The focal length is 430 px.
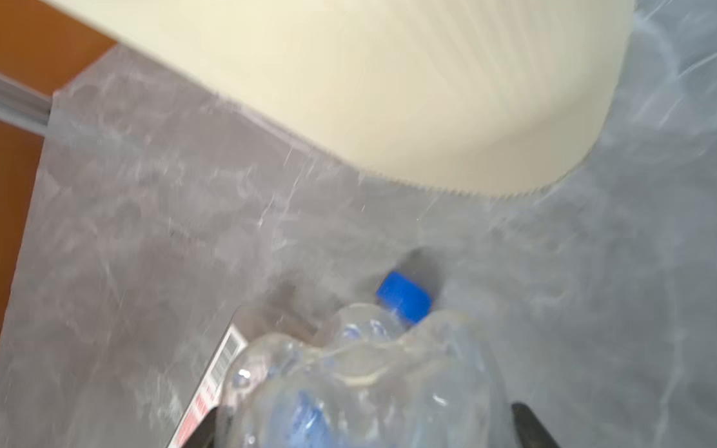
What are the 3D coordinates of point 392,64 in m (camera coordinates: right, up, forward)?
(0.010, 0.044, 0.123)

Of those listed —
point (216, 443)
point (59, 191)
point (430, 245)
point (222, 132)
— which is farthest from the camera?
point (59, 191)

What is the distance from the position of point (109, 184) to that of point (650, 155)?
539mm

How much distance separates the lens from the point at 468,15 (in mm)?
107

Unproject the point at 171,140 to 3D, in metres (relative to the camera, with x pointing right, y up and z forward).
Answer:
(-0.203, 0.087, 0.472)

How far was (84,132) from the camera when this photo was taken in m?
0.60

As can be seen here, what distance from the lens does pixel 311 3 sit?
0.325 ft

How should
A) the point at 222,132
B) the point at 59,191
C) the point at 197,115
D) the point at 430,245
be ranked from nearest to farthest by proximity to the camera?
1. the point at 430,245
2. the point at 222,132
3. the point at 197,115
4. the point at 59,191

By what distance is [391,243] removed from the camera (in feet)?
0.95

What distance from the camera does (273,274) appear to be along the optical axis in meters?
0.34

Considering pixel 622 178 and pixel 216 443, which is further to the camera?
pixel 622 178

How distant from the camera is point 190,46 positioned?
138 millimetres

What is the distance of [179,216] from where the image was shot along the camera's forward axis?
0.43 m

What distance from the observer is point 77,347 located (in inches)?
18.29

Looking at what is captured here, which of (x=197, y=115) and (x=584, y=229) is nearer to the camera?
(x=584, y=229)

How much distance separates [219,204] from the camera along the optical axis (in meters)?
0.40

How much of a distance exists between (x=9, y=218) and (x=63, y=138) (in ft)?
0.48

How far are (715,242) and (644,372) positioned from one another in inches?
2.57

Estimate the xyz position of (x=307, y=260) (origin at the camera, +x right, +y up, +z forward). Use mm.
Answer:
(-37, -23, 328)

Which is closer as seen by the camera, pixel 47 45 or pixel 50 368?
pixel 50 368

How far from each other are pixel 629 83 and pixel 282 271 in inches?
10.13

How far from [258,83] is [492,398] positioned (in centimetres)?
12.6

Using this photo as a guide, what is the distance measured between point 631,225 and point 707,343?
56 mm
